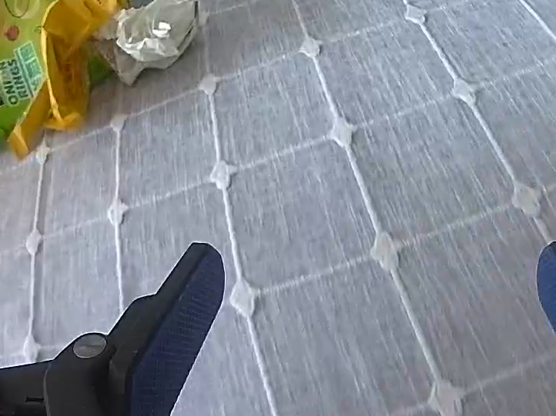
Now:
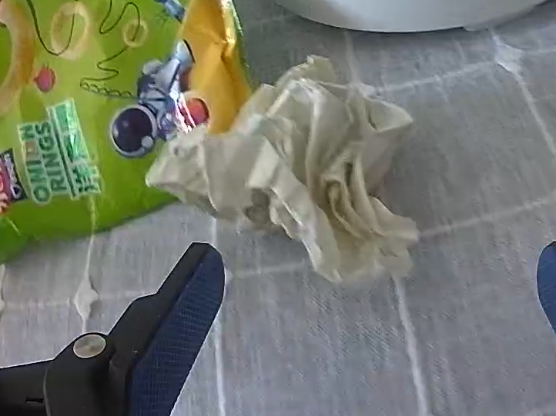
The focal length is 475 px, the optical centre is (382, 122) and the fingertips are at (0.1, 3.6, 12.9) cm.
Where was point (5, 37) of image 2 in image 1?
out of view
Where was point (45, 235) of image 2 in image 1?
[16, 125]
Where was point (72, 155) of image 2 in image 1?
[32, 74]
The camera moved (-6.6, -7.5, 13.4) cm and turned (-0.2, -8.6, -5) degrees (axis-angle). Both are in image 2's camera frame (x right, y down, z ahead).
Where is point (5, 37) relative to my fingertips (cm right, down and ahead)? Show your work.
Same point in image 1: out of view, so can't triangulate
Estimated depth ≈ 18.2 cm
Right of the camera ≈ -19.1 cm
Down from the camera ≈ -4.3 cm
From the fingertips = (right, down, depth) - fingertips = (-19.1, -4.3, 18.2) - (0.1, 3.6, 12.9) = (-19.2, -7.9, 5.3) cm
Between the fingers? no
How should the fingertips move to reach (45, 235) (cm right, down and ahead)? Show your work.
Same point in image 1: (16, 125)
Lens distortion: too large to triangulate
Estimated depth ≈ 18.6 cm
Right of the camera ≈ -16.6 cm
Down from the camera ≈ 5.6 cm
From the fingertips = (right, down, depth) - fingertips = (-16.6, 5.6, 18.6) - (0.1, 3.6, 12.9) = (-16.7, 2.0, 5.7) cm
Between the fingers? no
